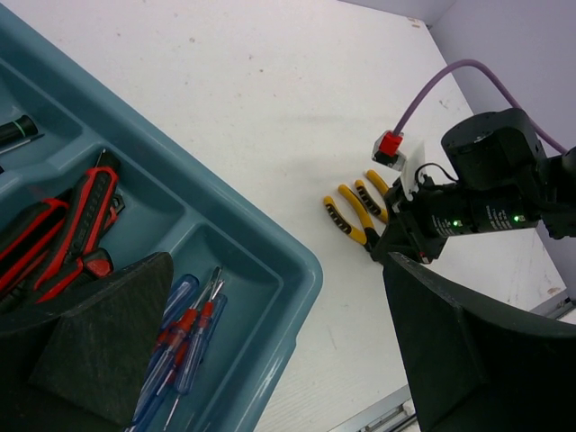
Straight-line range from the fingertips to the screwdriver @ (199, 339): 21 centimetres.
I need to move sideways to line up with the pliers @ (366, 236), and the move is 11 centimetres right.
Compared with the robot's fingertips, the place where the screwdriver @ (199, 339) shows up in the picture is lower.
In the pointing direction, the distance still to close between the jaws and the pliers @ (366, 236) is 21 centimetres.
